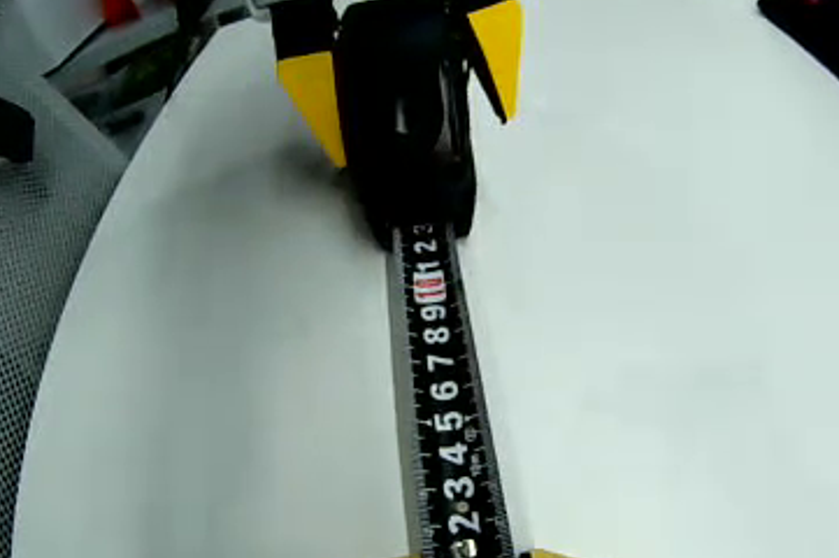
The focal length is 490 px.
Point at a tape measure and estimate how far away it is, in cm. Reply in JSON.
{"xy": [465, 552], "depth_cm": 11.4}
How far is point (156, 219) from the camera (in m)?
0.223
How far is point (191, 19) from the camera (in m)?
0.781
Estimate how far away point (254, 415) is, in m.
0.156
